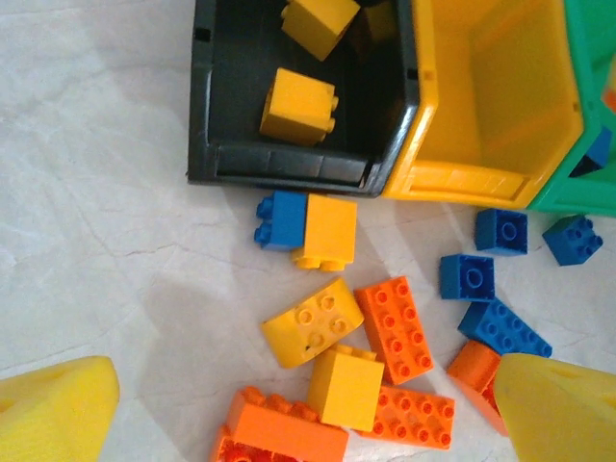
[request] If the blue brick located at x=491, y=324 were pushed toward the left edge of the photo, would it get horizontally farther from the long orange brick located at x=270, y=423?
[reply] no
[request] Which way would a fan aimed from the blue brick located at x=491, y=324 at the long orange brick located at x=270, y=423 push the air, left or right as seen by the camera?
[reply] left
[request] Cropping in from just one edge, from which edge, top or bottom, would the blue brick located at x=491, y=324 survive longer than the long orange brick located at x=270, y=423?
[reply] bottom
